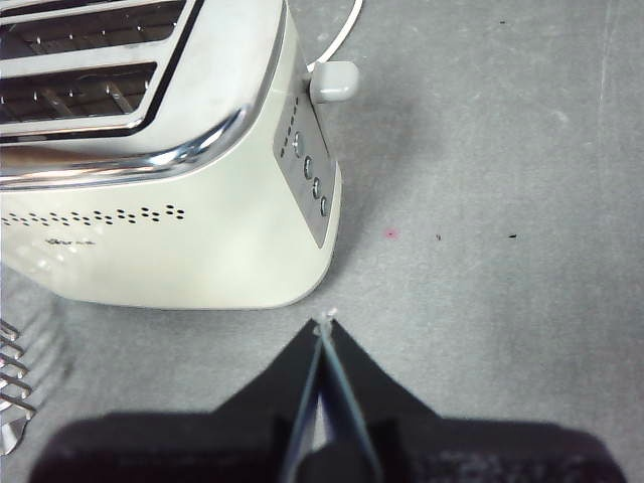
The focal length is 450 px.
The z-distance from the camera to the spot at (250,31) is 22cm.
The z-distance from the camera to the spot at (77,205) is 22cm.
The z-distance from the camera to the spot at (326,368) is 11cm.
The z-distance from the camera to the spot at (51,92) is 26cm.
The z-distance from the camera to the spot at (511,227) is 34cm.
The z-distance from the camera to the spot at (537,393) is 28cm.
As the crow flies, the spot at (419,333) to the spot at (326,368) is 22cm.
